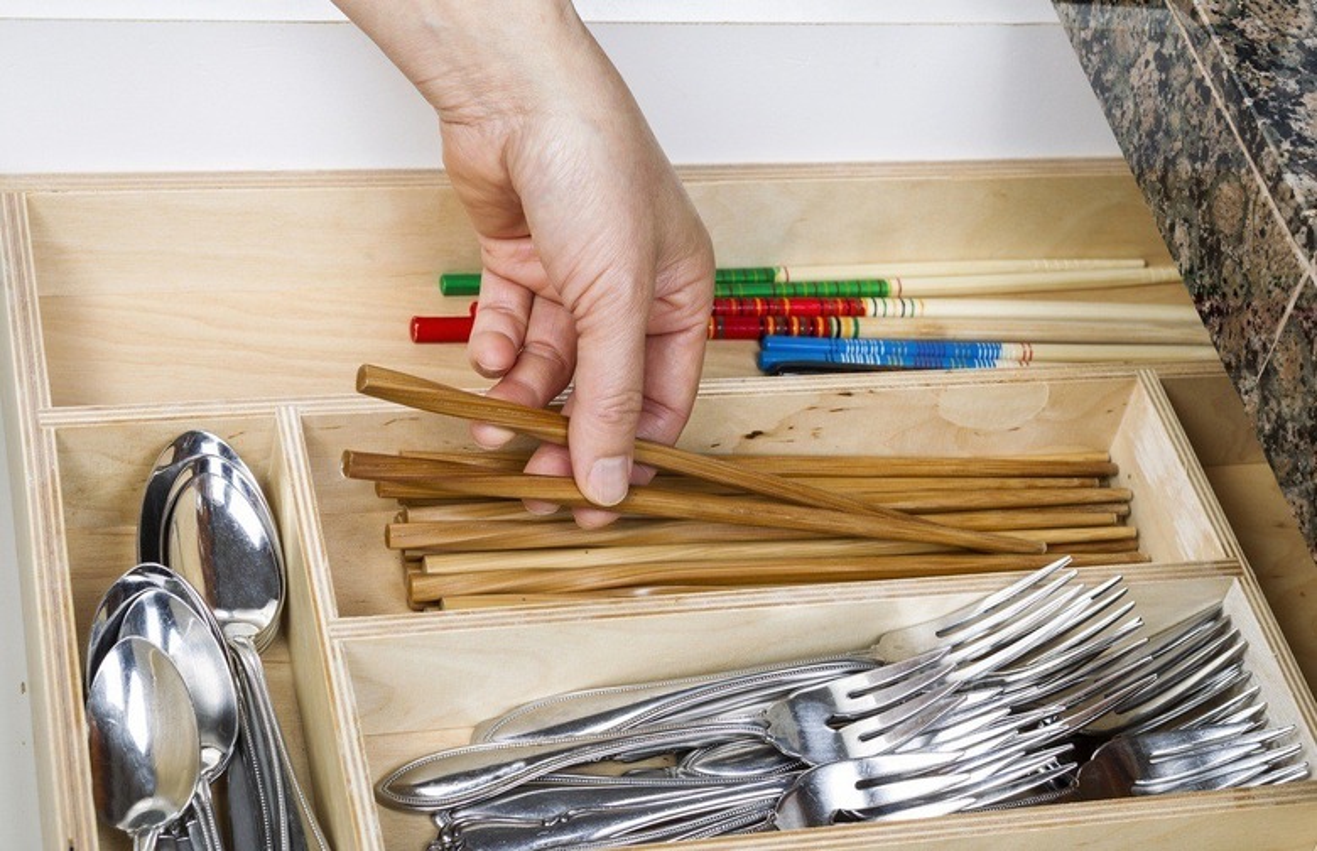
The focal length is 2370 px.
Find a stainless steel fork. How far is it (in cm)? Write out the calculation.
Position in the image: (963, 635)
Edge pixels: (476, 737), (1130, 605)
Size in pixels = √((1130 − 476)² + (737 − 605)²) = 667 px
True size ≈ 17.7 cm
Distance = focal length × true size ÷ size in pixels = 2370 × 17.7 ÷ 667 = 62.9 cm
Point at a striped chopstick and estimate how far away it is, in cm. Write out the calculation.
Position in the image: (850, 274)
Edge pixels: (439, 284), (1143, 264)
Size in pixels = √((1143 − 439)² + (284 − 264)²) = 704 px
True size ≈ 21.7 cm
Distance = focal length × true size ÷ size in pixels = 2370 × 21.7 ÷ 704 = 73.1 cm
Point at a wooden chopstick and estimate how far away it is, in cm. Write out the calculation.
Position in the image: (676, 495)
Edge pixels: (345, 468), (1128, 495)
Size in pixels = √((1128 − 345)² + (495 − 468)²) = 783 px
True size ≈ 20.9 cm
Distance = focal length × true size ÷ size in pixels = 2370 × 20.9 ÷ 783 = 63.3 cm
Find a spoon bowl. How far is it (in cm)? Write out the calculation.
Position in the image: (225, 547)
Edge pixels: (189, 458), (264, 647)
Size in pixels = √((264 − 189)² + (647 − 458)²) = 203 px
True size ≈ 5.4 cm
Distance = focal length × true size ÷ size in pixels = 2370 × 5.4 ÷ 203 = 63.0 cm
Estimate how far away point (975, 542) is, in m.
0.66
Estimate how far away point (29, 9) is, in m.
0.69
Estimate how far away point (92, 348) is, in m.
0.68
